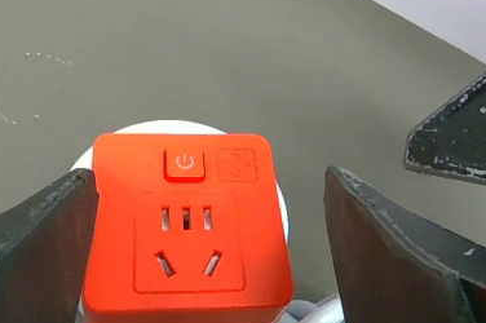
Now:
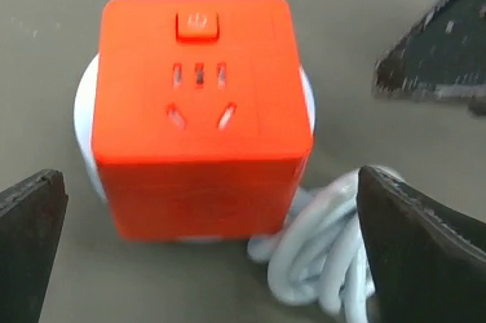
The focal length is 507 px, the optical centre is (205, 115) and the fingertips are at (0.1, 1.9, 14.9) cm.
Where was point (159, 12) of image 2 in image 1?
[148, 149]
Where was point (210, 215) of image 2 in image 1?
out of view
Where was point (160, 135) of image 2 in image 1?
[149, 284]
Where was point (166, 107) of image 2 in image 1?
[155, 254]
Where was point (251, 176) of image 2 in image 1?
[233, 320]
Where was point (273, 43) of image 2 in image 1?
[256, 185]
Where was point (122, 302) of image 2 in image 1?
out of view
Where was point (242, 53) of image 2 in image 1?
[227, 195]
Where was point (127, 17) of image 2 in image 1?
[117, 154]
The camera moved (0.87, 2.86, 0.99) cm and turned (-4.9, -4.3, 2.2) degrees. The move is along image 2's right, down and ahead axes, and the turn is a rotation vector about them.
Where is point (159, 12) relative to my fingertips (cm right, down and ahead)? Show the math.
Match in image 1: (148, 149)
Lens distortion: small
Without the rotation = (148, 149) rotated by (4.9, 4.3, -2.2) degrees = (187, 107)
Shift in y = 107 - 12 = 95 px
Pixels from centre = 107 - 115 = -8 px
Depth = (focal length * move down - pixels from centre * move ahead) / shift = (507 * 2.86 - (-8) * 0.99) / 95 = (1450.02 - (-7.92)) / 95 = 1457.94 / 95 = 15.3 cm
Right of the camera = (x - centre x) * depth / focal length = (159 - 205) * 15.3 / 507 = -1.4 cm
Down from the camera = (y - centre y) * depth / focal length = (12 - 115) * 15.3 / 507 = -3.1 cm
Offset = (right, down, depth) - fingertips = (-1.4, -3.1, 15.3) - (0.1, 1.9, 14.9) = (-1.5, -5.0, 0.4) cm
Between the fingers? no
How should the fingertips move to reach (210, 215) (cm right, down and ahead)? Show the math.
Match in image 1: out of view, so can't triangulate
Depth: about 15.7 cm
Right of the camera = (x - centre x) * depth / focal length = (210 - 205) * 15.7 / 507 = 0.2 cm
Down from the camera = (y - centre y) * depth / focal length = (215 - 115) * 15.7 / 507 = 3.1 cm
Offset = (right, down, depth) - fingertips = (0.2, 3.1, 15.7) - (0.1, 1.9, 14.9) = (0.1, 1.2, 0.8) cm
Between the fingers? maybe
